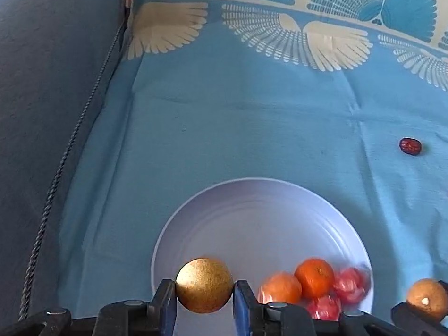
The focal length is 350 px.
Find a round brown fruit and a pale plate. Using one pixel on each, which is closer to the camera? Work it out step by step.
Round brown fruit: pixel (204, 286), depth ≈ 13.6 cm
Pale plate: pixel (255, 219), depth ≈ 33.4 cm
Comparison: 13.6 < 33.4
Closer to the camera: round brown fruit
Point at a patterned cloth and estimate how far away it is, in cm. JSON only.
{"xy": [264, 115], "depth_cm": 42.8}
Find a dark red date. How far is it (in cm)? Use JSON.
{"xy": [410, 146], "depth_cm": 40.0}
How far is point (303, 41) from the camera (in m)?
0.526
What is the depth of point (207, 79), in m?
0.463
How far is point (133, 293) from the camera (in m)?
0.286
